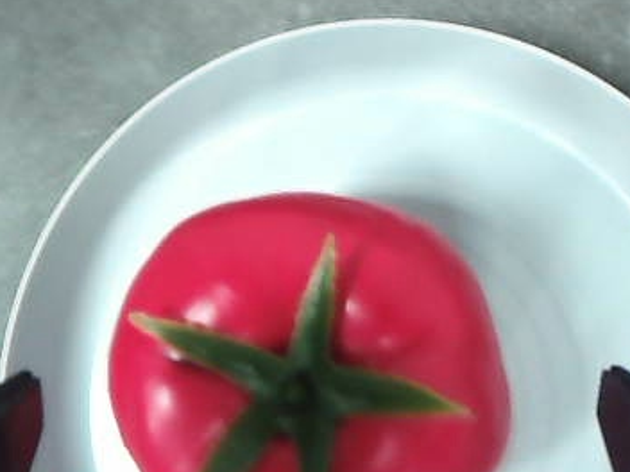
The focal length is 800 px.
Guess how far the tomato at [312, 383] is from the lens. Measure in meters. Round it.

0.14

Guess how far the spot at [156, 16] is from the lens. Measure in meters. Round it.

0.23

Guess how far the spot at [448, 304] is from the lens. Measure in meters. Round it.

0.15

